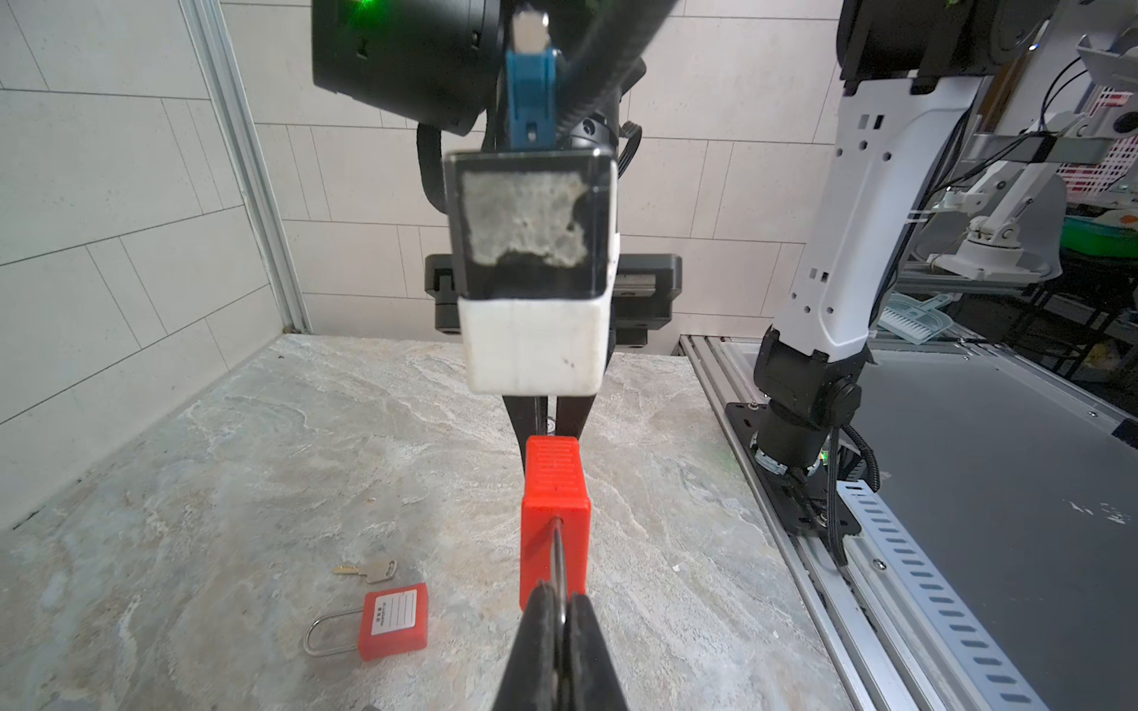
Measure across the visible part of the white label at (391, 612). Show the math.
Actual span ≈ 3.1 cm
Edges: (373, 616), (415, 607)
Span in pixels = √((415 − 373)² + (616 − 607)²) = 43 px
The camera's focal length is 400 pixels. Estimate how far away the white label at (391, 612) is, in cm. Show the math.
Depth = focal length × actual span / span in pixels = 400 × 3.1 / 43 = 28.8 cm
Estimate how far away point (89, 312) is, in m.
0.445
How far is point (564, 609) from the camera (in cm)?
8.4
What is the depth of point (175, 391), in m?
0.548
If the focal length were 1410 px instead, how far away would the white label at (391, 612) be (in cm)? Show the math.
Depth = focal length × actual span / span in pixels = 1410 × 3.1 / 43 = 101.7 cm
